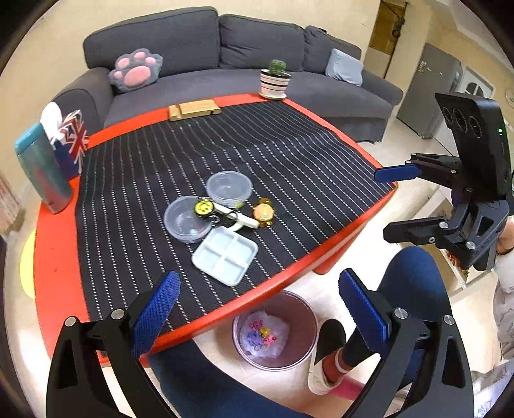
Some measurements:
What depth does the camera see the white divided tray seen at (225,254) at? 21.3cm, roughly.
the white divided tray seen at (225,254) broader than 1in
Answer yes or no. yes
